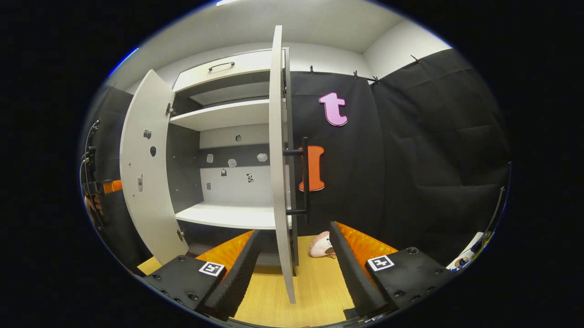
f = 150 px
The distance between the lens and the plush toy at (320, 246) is 650 mm.
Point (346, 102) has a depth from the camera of 923 mm.
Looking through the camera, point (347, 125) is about 927 mm away.
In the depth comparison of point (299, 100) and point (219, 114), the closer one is point (219, 114).
